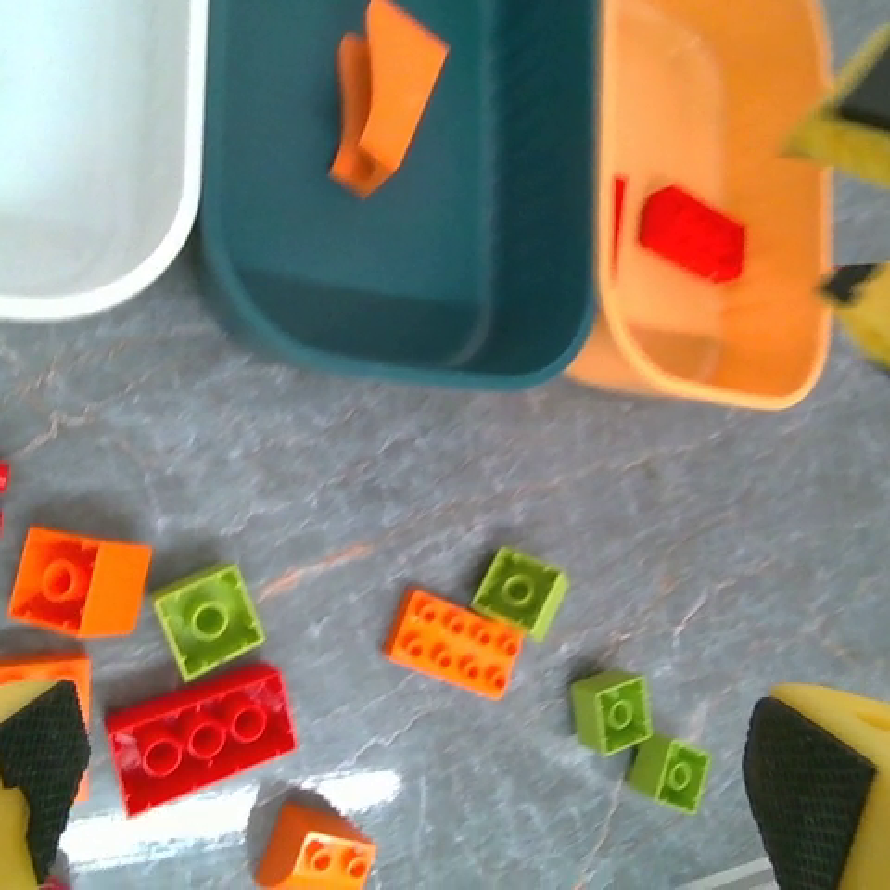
<question>Looking at the red brick @ 203,737, how wide is it in centimetres?</question>
<answer>approx. 3.5 cm</answer>
<question>From this vantage point, how far off is the red brick @ 203,737 in centimetres?</question>
<answer>approx. 26.9 cm</answer>
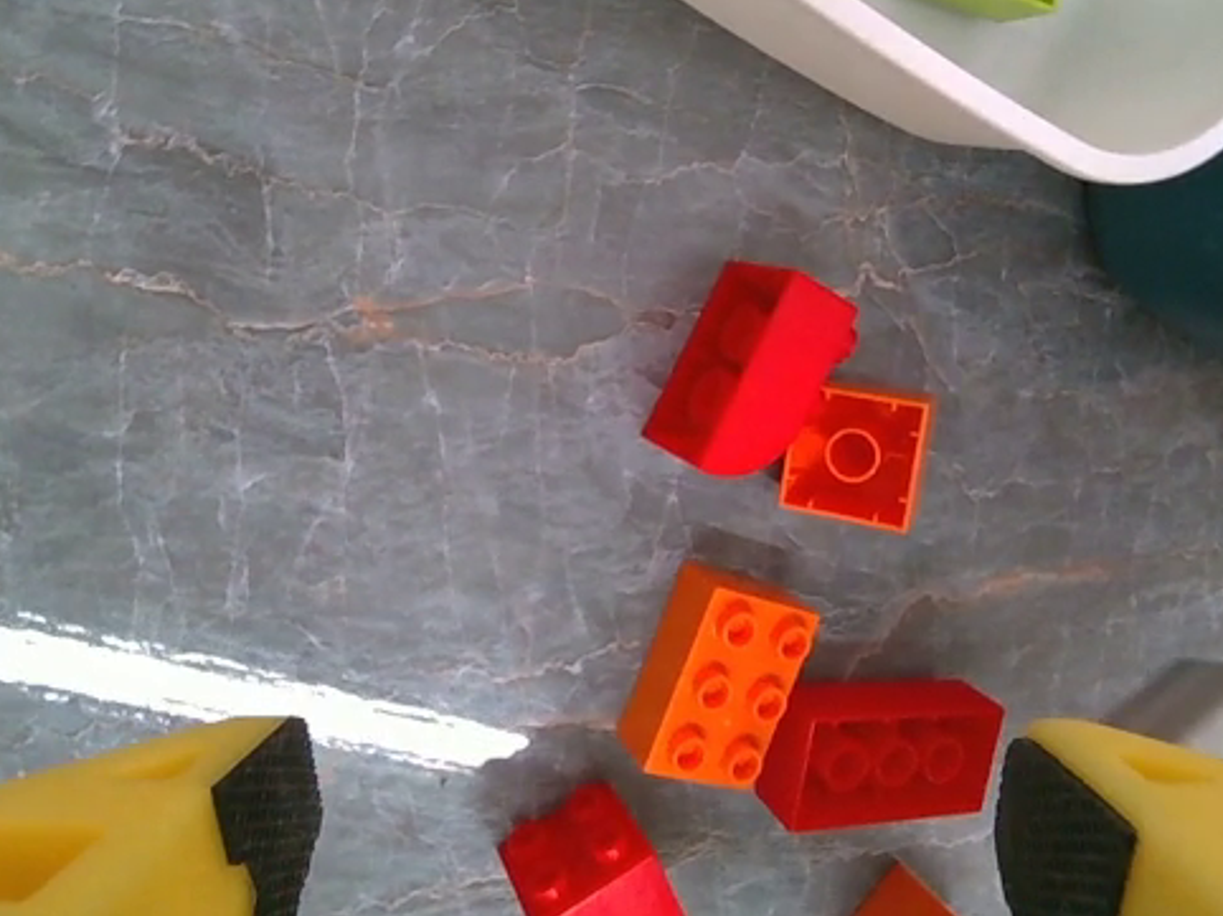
<question>Looking at the loose brick @ 721,668, how wide is it in centimetres?</question>
<answer>approx. 3.6 cm</answer>
<question>From this vantage point, how far off is the loose brick @ 721,668 in centimetres?</question>
<answer>approx. 23.6 cm</answer>
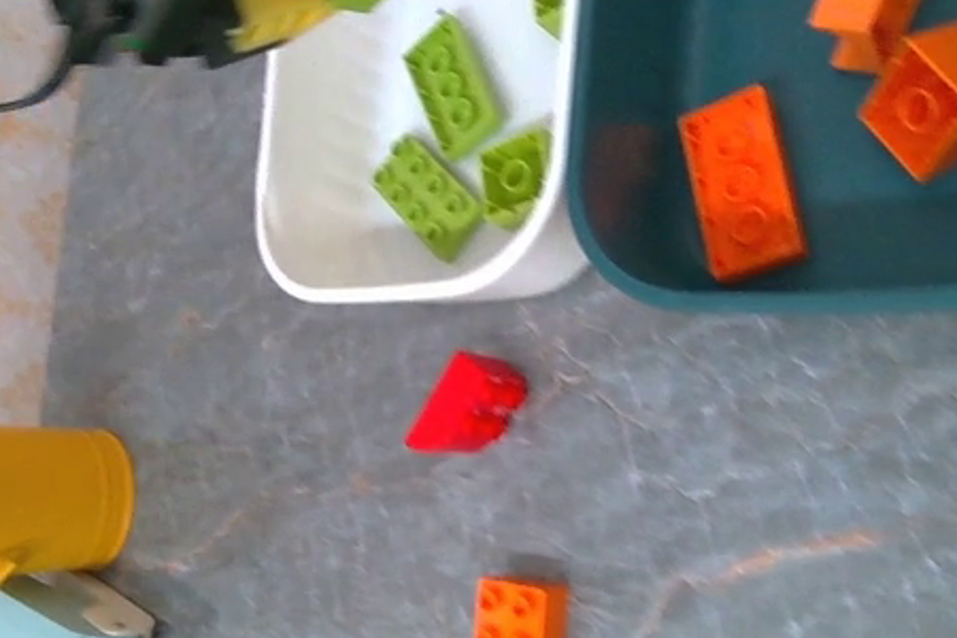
<question>Looking at the oblong orange brick @ 741,181, how wide is it in centimetres?</question>
<answer>approx. 3.2 cm</answer>
<question>From this vantage point, how far off is the oblong orange brick @ 741,181 in centimetres?</question>
<answer>approx. 29.8 cm</answer>
